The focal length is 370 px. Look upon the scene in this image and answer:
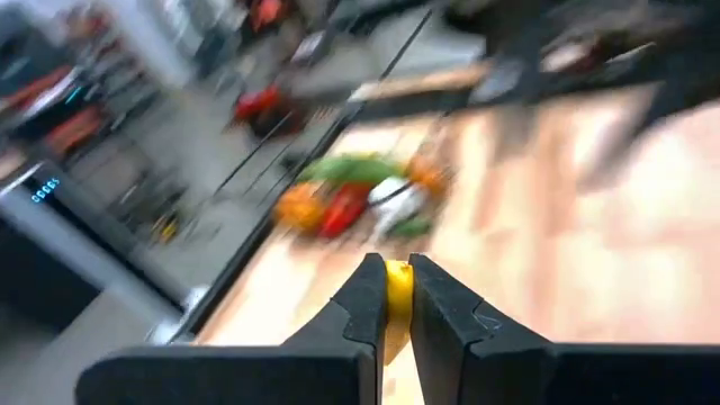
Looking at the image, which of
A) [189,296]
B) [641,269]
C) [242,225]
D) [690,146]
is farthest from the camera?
[242,225]

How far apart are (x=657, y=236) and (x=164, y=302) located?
182.2cm

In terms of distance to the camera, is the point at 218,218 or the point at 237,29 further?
the point at 237,29

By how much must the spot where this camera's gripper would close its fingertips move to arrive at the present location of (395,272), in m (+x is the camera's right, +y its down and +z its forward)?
(-0.002, -0.001, -0.012)

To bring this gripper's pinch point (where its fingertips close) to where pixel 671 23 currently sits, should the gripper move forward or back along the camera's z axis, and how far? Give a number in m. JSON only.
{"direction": "forward", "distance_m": 0.047}

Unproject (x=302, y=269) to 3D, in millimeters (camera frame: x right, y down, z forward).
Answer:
(-83, 87, 497)

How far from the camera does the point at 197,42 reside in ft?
17.154

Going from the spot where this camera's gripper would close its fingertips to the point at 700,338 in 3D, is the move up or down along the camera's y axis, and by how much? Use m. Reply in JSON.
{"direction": "down", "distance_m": 0.081}

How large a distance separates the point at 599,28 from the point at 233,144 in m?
3.554

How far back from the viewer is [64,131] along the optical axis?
3706 millimetres

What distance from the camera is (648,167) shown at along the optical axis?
0.408m

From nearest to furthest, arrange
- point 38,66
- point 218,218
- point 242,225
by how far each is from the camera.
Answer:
point 242,225 → point 218,218 → point 38,66

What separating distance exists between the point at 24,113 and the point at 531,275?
4.704m

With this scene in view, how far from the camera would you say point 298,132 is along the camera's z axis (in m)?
2.989

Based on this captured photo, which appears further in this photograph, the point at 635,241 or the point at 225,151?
the point at 225,151

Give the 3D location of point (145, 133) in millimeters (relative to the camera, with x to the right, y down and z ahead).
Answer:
(-2567, -856, 4267)

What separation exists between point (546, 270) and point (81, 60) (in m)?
5.337

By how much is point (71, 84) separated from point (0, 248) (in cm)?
282.6

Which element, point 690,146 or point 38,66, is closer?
point 690,146

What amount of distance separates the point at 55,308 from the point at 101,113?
2.817 meters

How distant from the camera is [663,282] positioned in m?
0.313

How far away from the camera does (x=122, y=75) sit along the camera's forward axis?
450.2 cm

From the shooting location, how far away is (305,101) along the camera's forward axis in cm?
329.4

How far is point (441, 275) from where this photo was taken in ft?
0.296

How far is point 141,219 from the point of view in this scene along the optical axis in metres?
2.967

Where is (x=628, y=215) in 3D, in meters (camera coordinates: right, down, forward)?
(0.274, 0.010, 0.373)

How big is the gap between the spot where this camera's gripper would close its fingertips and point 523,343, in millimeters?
54
